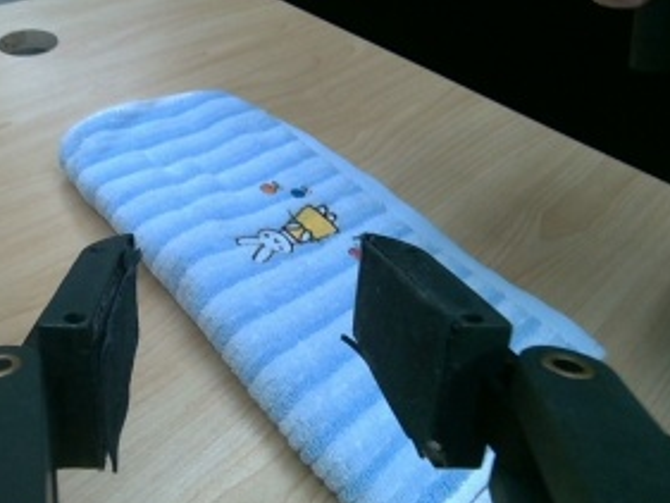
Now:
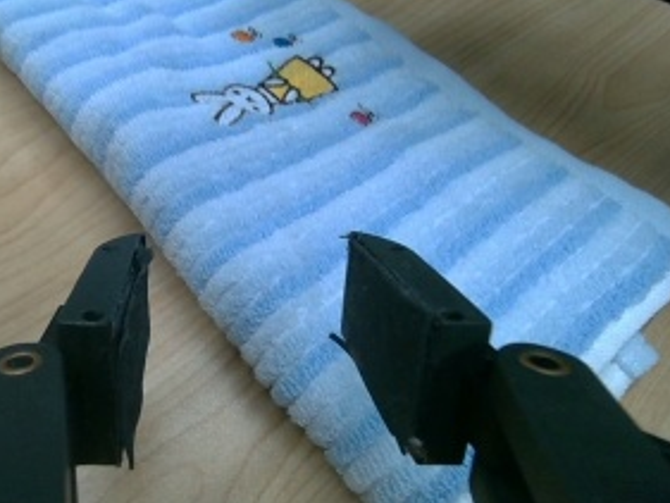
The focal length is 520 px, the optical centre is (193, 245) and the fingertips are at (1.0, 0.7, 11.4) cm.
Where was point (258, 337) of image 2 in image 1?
[291, 416]
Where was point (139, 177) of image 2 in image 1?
[204, 303]
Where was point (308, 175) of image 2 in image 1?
[320, 299]
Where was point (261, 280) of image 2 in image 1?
[291, 377]
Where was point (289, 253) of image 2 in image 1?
[309, 358]
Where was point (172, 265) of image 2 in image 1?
[229, 365]
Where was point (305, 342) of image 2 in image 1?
[322, 420]
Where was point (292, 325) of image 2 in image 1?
[312, 408]
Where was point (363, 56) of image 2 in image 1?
[357, 204]
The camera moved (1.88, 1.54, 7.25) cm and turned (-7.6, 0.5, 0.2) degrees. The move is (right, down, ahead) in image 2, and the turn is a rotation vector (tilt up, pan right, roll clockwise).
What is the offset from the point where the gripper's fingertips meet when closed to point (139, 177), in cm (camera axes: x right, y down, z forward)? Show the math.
In image 1: (204, 303)
Lens distortion: small
Without the rotation = (204, 303) rotated by (7.6, -0.5, -0.2) degrees = (199, 234)
Shift in x = 199 − 139 = 60 px
Pixels from centre = 199 − 193 = 6 px
Depth = (focal length × move right − pixels from centre × move ahead) / shift = (520 × 1.88 − 6 × 7.25) / 60 = (977.6 − 43.5) / 60 = 934.1 / 60 = 15.6 cm
Right of the camera = (x − centre x) × depth / focal length = (139 − 193) × 15.6 / 520 = -1.6 cm
Down from the camera = (y − centre y) × depth / focal length = (177 − 245) × 15.6 / 520 = -2.0 cm
From the fingertips = (right, down, depth) − fingertips = (-1.6, -2.0, 15.6) − (1.0, 0.7, 11.4) = (-2.6, -2.7, 4.2) cm
Between the fingers? no
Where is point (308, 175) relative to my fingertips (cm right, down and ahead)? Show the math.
In image 1: (320, 299)
Lens distortion: small
Without the rotation = (320, 299) rotated by (7.6, -0.5, -0.2) degrees = (315, 229)
Shift in y = 229 − 175 = 54 px
Pixels from centre = 229 − 245 = -16 px
Depth = (focal length × move down − pixels from centre × move ahead) / shift = (520 × 1.54 − (-16) × 7.25) / 54 = (800.8 − (-116)) / 54 = 916.8 / 54 = 17.0 cm
Right of the camera = (x − centre x) × depth / focal length = (308 − 193) × 17.0 / 520 = 3.8 cm
Down from the camera = (y − centre y) × depth / focal length = (175 − 245) × 17.0 / 520 = -2.3 cm
From the fingertips = (right, down, depth) − fingertips = (3.8, -2.3, 17.0) − (1.0, 0.7, 11.4) = (2.8, -3.0, 5.6) cm
Between the fingers? no
